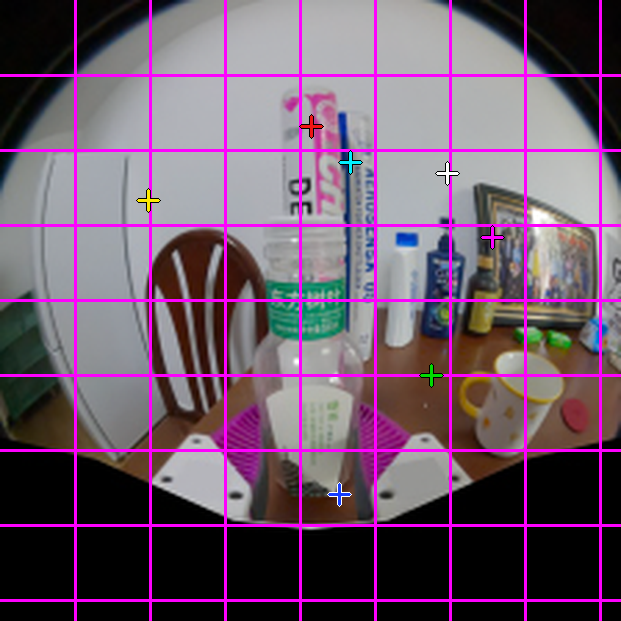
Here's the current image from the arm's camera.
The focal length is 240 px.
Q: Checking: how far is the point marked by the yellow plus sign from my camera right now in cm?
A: Approx. 69.2 cm.
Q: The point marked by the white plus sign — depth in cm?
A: Approx. 47.0 cm.
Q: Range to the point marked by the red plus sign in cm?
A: Approx. 19.7 cm.
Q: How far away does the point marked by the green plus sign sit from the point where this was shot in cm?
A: Approx. 32.7 cm.
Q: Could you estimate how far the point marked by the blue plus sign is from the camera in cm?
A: Approx. 16.4 cm.
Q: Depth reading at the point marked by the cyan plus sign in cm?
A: Approx. 27.7 cm.
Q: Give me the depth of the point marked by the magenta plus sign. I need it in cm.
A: Approx. 42.9 cm.
